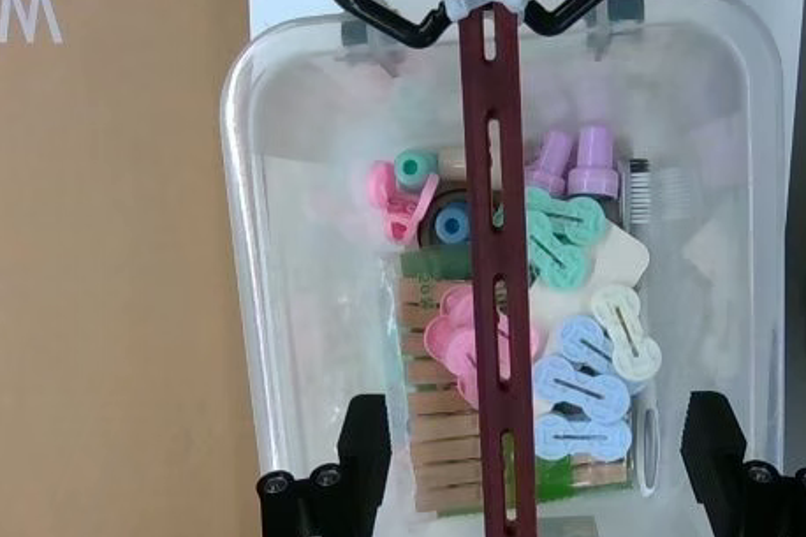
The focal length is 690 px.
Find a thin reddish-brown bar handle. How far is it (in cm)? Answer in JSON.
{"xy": [490, 80], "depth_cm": 20.5}
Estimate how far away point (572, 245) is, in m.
0.368
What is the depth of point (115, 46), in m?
0.427
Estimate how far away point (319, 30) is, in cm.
24.0
